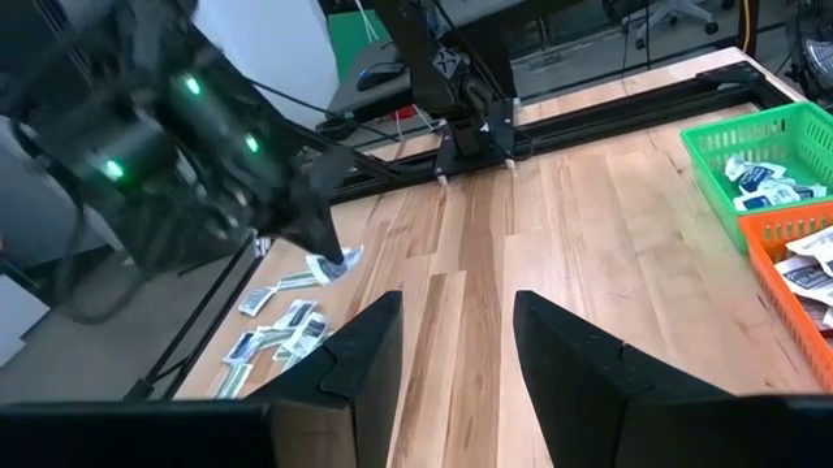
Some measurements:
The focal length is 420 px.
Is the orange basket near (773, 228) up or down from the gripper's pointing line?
down

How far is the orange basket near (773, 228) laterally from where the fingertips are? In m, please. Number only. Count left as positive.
-0.261

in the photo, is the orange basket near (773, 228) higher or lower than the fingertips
higher

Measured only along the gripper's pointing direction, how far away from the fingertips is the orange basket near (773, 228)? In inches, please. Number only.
8.3

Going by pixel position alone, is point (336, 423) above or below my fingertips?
below

